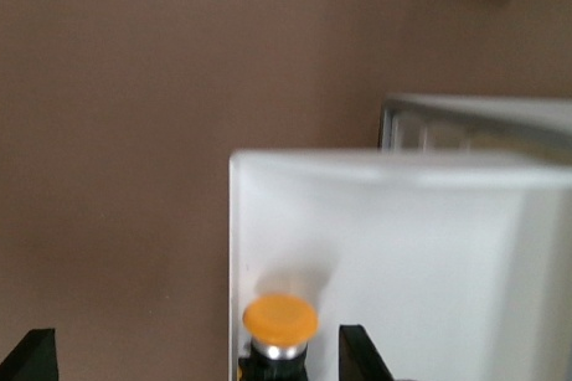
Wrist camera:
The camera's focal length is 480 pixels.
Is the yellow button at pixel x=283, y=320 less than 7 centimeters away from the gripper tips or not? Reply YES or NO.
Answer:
NO.
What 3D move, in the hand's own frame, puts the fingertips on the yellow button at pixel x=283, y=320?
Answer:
Right by 3.8 centimeters, down by 2.8 centimeters, forward by 7.0 centimeters.
